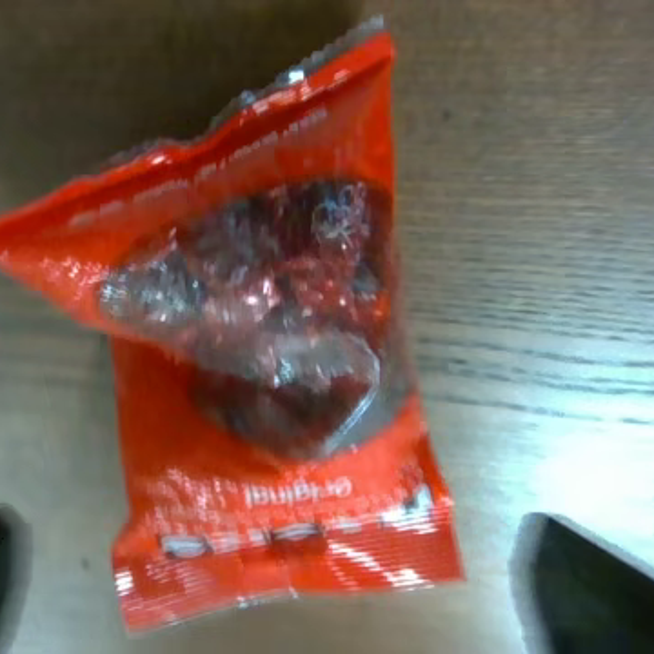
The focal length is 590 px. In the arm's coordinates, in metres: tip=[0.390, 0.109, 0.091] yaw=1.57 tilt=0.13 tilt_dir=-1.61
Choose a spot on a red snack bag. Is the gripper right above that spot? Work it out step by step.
Red snack bag: pixel (211, 251)
Spot straight below the gripper: (311, 310)
Error right in the image: about -0.018 m
Error up in the image: about 0.034 m
Image right, in the arm's axes = (cos(yaw), sin(yaw)) = (cos(1.57), sin(1.57)) = (0.001, 1.000)
Image up, in the arm's axes = (-sin(yaw), cos(yaw)) = (-1.000, 0.001)
Move = error right * image right + error up * image up = -0.018 * (0.001, 1.000) + 0.034 * (-1.000, 0.001) = (-0.034, -0.018) m
Goal = tip + move = (0.390, 0.109) + (-0.034, -0.018) = (0.356, 0.091) m
Length of the move = sqrt((-0.034)^2 + (-0.018)^2) = 0.038 m
Lined up (within 0.02 m)? 0.038 >= 0.02, so no
